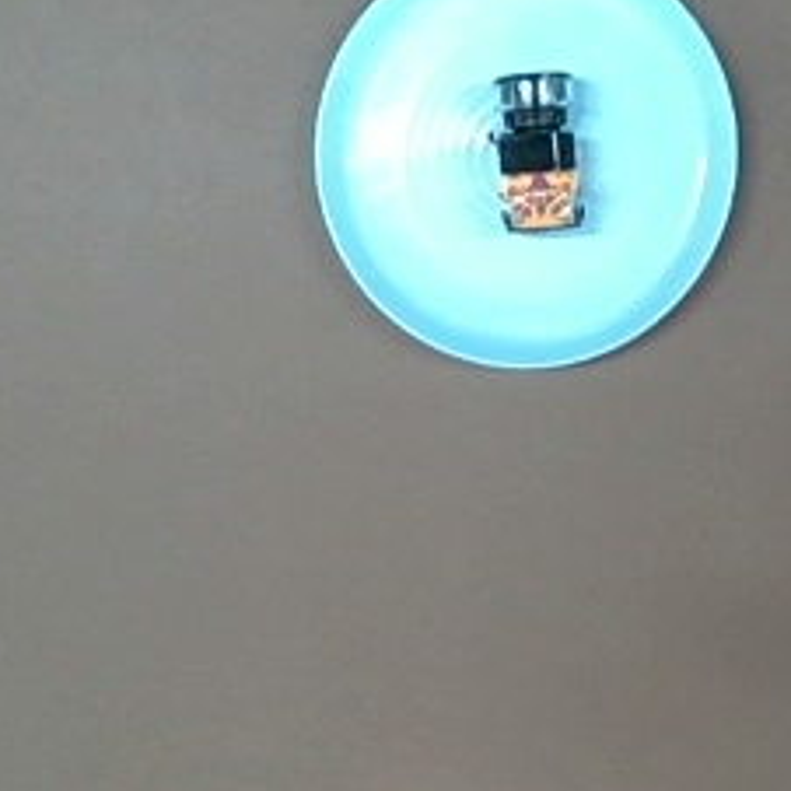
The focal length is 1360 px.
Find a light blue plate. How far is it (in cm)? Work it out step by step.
Pixel: (488, 292)
Endpoints: (316, 150), (736, 150)
Size in pixels = 736 − 316 = 420 px
Physical size ≈ 18.5 cm
Distance = focal length × physical size / size in pixels = 1360 × 18.5 / 420 = 59.9 cm
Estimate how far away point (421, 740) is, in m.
0.660
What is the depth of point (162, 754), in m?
0.670
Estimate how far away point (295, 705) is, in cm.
66.1
